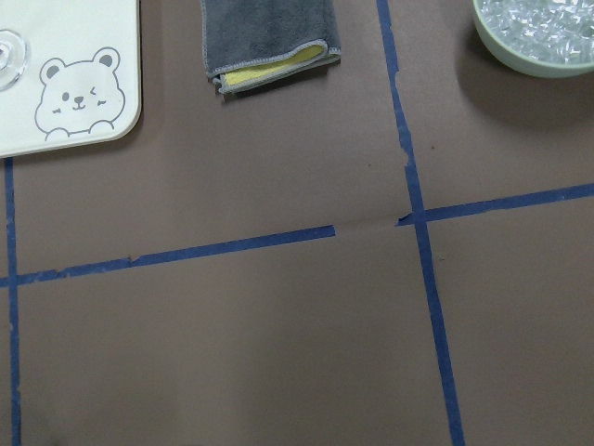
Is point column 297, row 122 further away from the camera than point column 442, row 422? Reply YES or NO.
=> YES
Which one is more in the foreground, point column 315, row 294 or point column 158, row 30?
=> point column 315, row 294
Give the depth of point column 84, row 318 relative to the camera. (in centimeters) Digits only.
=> 40.5
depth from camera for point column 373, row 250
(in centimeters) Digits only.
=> 36.4
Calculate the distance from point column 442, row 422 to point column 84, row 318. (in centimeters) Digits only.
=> 32.9
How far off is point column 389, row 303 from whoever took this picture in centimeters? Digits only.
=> 35.6
